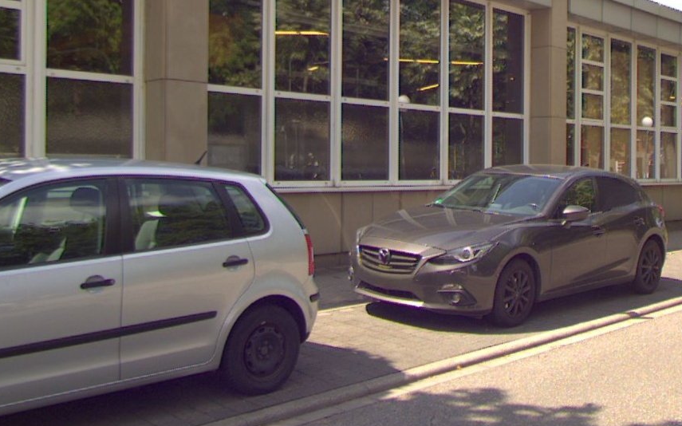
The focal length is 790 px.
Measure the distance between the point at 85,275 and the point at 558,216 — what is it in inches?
197

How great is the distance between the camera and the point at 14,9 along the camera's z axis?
8.22m

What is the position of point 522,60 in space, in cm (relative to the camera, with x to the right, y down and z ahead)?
(338, -272, 1417)

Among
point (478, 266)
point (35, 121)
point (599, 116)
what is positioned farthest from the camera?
point (599, 116)

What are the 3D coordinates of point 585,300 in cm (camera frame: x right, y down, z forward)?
(266, 92, 839)

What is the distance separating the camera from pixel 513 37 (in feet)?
46.9

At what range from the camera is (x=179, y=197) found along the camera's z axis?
20.1 feet

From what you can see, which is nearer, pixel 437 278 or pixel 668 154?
pixel 437 278

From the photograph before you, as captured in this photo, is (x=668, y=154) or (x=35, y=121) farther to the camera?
(x=668, y=154)

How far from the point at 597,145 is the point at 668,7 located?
3.75 metres

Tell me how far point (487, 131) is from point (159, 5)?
656 cm

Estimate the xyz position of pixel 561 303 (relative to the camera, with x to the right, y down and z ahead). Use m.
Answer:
(2.32, 0.91, 8.11)

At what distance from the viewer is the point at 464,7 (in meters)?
15.5

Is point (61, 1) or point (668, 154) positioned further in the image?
point (61, 1)

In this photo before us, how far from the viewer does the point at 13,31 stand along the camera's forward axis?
825 cm

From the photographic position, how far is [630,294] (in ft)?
28.4

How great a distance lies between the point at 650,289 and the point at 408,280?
11.8 ft

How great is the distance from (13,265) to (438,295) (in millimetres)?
3817

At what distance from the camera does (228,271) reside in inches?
197

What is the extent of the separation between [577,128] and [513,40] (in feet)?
9.13

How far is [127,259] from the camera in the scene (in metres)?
4.59

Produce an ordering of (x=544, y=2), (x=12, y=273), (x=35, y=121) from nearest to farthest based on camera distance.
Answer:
(x=12, y=273), (x=35, y=121), (x=544, y=2)

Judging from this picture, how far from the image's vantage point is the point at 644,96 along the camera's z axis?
1769 centimetres
